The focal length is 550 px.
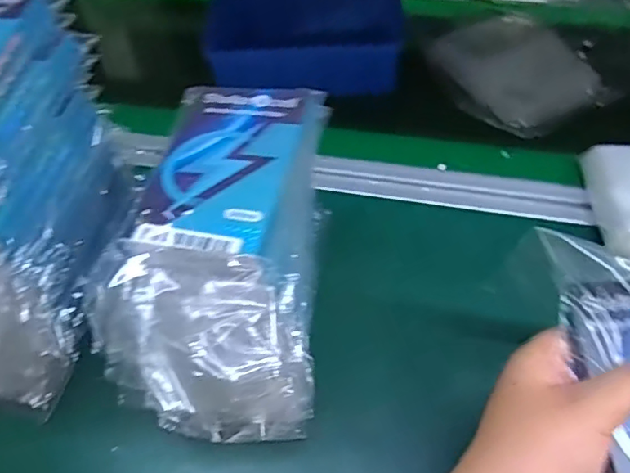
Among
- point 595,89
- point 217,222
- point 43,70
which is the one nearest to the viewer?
point 217,222

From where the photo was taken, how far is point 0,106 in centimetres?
29.9

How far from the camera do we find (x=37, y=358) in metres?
0.354

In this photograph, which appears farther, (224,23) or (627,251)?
(224,23)

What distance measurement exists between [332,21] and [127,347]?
447 millimetres

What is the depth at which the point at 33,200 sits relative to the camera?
0.333 m

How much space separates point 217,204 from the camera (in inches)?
11.76

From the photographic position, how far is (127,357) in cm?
29.8

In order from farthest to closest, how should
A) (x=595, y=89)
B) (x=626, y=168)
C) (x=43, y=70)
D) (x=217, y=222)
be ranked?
(x=595, y=89) > (x=626, y=168) > (x=43, y=70) > (x=217, y=222)

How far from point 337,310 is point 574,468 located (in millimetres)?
209

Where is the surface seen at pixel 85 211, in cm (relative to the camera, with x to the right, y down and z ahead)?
(-16.5, -1.8, 38.9)

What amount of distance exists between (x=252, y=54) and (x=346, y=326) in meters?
0.309

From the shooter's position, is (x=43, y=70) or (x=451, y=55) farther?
(x=451, y=55)

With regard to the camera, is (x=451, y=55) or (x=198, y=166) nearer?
(x=198, y=166)

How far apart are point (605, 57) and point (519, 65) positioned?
131mm

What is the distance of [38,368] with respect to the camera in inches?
14.01

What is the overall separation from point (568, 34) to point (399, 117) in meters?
0.230

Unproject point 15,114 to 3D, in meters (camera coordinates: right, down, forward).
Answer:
(-0.173, -0.070, 0.311)

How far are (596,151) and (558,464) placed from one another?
13.61 inches

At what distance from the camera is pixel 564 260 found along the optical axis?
0.307 meters

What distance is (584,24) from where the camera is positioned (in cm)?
60.7

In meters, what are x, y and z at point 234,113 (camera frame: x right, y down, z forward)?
(-0.051, -0.078, 0.346)

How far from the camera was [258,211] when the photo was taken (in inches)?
11.56
